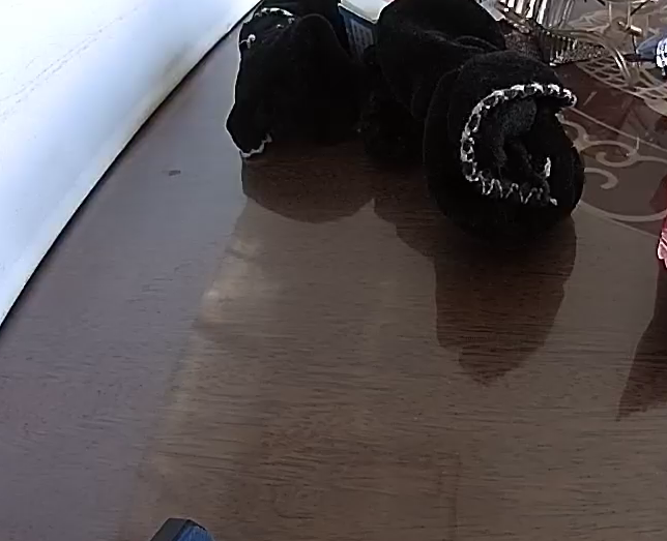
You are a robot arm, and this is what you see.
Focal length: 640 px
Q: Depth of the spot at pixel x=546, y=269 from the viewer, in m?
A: Depth: 0.164 m.
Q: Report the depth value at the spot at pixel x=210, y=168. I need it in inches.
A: Maybe 9.2 in.
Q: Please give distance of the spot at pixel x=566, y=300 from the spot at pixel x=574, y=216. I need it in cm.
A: My estimate is 3.7 cm.
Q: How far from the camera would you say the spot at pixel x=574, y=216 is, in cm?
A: 17.9 cm.
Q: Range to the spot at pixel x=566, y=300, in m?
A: 0.153 m, roughly.
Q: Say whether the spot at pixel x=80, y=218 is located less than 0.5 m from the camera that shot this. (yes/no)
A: yes
